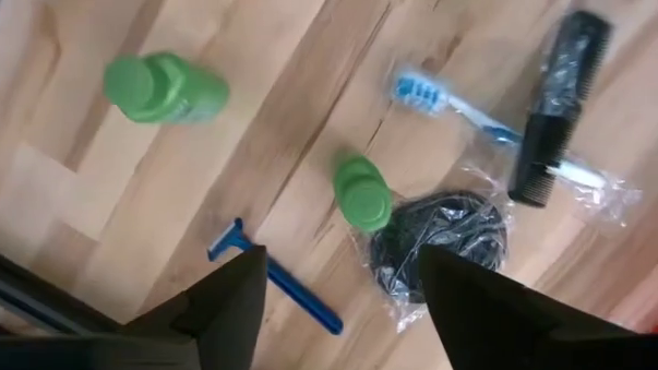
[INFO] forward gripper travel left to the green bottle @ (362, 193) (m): 0.04
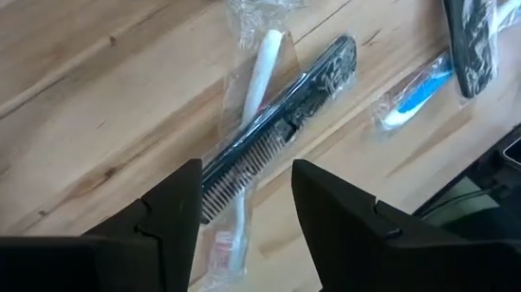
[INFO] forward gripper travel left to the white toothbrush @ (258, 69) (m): 0.05
